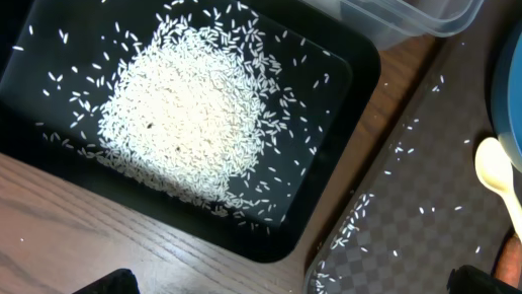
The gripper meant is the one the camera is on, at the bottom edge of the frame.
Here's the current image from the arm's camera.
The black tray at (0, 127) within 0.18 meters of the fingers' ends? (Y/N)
N
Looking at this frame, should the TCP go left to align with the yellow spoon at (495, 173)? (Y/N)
N
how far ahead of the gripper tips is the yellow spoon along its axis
Approx. 0.191 meters
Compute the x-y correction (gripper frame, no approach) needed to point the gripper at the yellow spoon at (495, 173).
Right 0.183 meters / down 0.061 meters
